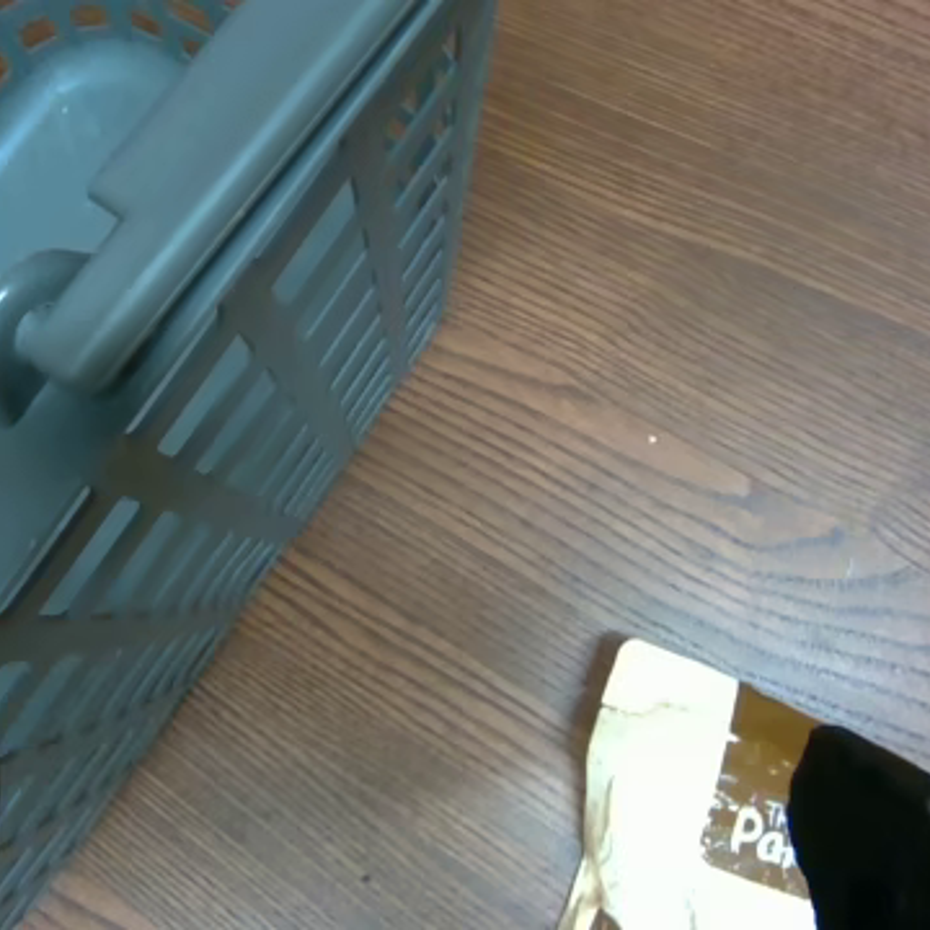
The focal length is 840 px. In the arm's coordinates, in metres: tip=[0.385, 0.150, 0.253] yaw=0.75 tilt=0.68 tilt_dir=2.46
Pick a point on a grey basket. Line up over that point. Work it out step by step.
Grey basket: at (200, 195)
Where the gripper would land: (448, 684)
Gap right in the image: about -0.023 m
Gap up in the image: about 0.071 m
Image right, in the arm's axes = (cos(yaw), sin(yaw)) = (cos(0.75), sin(0.75)) = (0.732, 0.682)
Image up, in the arm's axes = (-sin(yaw), cos(yaw)) = (-0.682, 0.732)
Move = gap right * image right + gap up * image up = -0.023 * (0.732, 0.682) + 0.071 * (-0.682, 0.732) = (-0.065, 0.036) m
Target = tip + move = (0.385, 0.150) + (-0.065, 0.036) = (0.320, 0.186) m
Distance to move = sqrt((-0.065)^2 + 0.036^2) = 0.074 m
Lined up already (within 0.02 m)? 0.074 >= 0.02, so no
